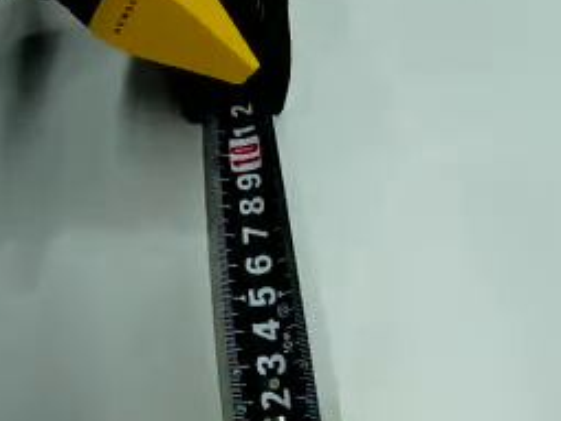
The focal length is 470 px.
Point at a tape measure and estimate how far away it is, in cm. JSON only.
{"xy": [265, 347], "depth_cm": 11.5}
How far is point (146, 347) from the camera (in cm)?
13.9
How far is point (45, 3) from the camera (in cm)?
22.7
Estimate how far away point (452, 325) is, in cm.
13.8
